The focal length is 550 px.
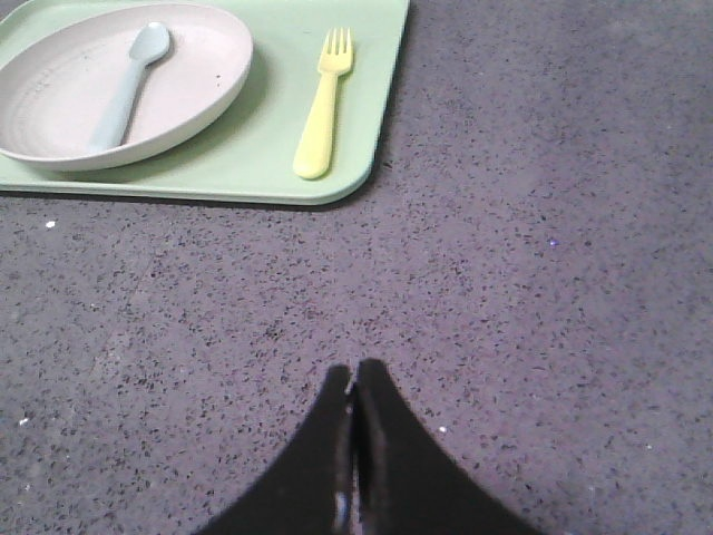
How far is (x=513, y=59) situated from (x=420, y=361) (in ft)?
0.840

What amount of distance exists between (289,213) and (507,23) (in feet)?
0.811

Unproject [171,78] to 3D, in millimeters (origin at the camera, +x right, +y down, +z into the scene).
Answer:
(-140, -135, 425)

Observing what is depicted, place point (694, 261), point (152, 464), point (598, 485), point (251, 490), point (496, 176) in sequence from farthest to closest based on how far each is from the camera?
point (496, 176) → point (694, 261) → point (152, 464) → point (598, 485) → point (251, 490)

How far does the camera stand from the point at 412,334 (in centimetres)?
26.2

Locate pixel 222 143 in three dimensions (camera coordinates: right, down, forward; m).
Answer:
(-0.088, -0.075, 0.371)

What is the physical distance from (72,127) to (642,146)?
37.8 cm

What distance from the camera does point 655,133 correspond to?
13.12 inches

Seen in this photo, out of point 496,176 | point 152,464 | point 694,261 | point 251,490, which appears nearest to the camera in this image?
point 251,490

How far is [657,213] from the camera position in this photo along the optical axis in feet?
0.963

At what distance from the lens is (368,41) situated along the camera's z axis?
0.435m

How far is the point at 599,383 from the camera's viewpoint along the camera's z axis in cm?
23.7

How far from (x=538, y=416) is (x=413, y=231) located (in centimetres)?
11.7

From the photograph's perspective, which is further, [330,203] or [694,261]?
[330,203]

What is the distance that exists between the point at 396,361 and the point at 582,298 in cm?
9.5

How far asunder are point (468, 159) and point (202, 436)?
21.6cm

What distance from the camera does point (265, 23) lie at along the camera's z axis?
47.1 centimetres

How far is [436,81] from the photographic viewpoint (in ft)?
1.290

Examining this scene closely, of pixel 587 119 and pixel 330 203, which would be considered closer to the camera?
pixel 330 203

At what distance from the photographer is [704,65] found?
0.371m

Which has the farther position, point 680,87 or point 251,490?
point 680,87

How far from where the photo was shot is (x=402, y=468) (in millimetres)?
74

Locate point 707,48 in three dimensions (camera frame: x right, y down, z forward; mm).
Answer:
(246, -143, 383)
